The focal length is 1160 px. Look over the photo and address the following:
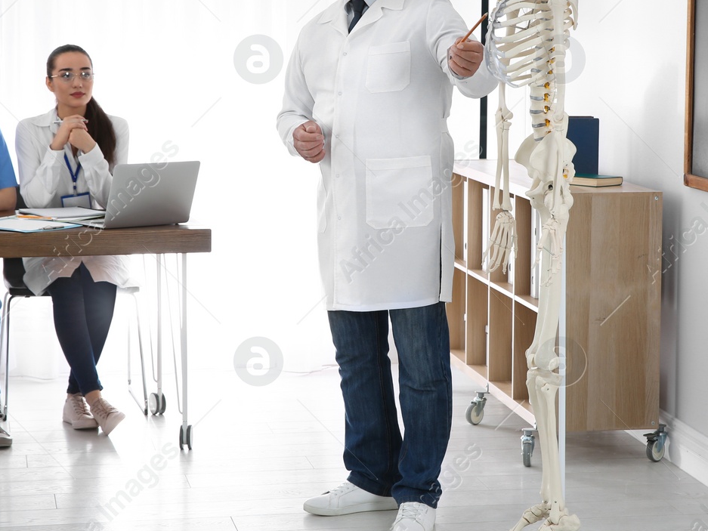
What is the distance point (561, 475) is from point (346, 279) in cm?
76

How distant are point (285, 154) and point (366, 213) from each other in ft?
6.51

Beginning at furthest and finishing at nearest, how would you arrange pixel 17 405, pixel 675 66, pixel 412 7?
pixel 17 405
pixel 675 66
pixel 412 7

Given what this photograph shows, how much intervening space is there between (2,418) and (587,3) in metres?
2.51

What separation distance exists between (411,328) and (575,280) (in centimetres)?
75

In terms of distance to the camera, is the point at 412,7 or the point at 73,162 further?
the point at 73,162

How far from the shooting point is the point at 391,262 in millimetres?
2918

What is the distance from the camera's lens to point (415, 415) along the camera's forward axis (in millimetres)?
2996

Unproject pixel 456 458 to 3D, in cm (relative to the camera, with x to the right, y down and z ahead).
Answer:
(33, 61, 369)

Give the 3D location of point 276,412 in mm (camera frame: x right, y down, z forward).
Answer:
(-282, 536, 4271)

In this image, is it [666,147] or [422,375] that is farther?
[666,147]

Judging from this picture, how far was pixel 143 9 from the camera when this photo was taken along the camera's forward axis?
4.76m

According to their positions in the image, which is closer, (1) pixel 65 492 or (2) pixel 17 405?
(1) pixel 65 492

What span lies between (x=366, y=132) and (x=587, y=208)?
878mm

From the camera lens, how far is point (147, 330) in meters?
4.64

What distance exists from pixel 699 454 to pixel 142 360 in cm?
197

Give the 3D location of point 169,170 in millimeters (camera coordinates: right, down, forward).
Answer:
(-544, -282, 3447)

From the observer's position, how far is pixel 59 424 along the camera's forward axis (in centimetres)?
410

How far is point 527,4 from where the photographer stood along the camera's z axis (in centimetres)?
235

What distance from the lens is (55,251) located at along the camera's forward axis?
3.40 m

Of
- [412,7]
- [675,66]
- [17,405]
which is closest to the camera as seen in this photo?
[412,7]

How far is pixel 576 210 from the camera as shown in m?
3.44

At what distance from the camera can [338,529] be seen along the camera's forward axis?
308 centimetres
